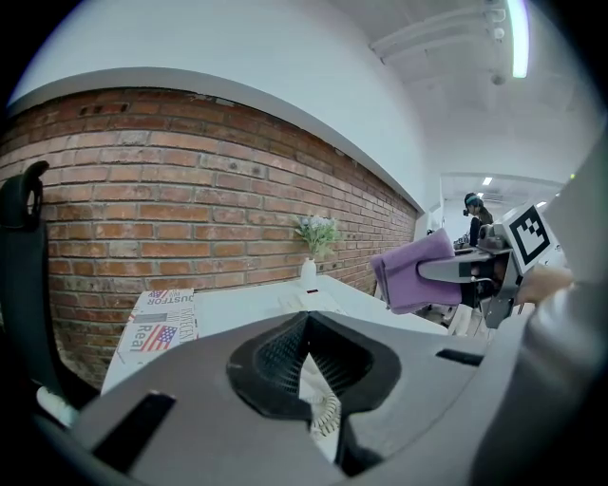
please estimate depth for the tabletop at [389, 316]
Give it in millimetres. Answer: 410 millimeters
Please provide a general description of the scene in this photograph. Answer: The photograph shows an indoor space with a white table set beside a brick wall, viewed through a wide-angle lens from a gripper. A vase of flowers and some printed material bearing flag designs rest on the table, while a second gripper on the right holds a purple item. A person is visible in the background beneath ceiling lights.
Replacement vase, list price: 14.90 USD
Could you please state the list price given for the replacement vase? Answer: The list price given for the replacement vase is 14.90 USD.
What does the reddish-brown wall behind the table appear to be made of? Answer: Brick
Distance between the tabletop at [389, 316] and the spot at pixel [357, 219] please
Give it in millimetres. Answer: 658 millimeters
what depth is the spot at pixel [230, 306] at
Give it in millimetres. Answer: 396 millimeters
What's the range from the camera to the spot at pixel [357, 219] (millimetres)? Answer: 927 millimeters
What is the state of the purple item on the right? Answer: Folded and held in a gripper
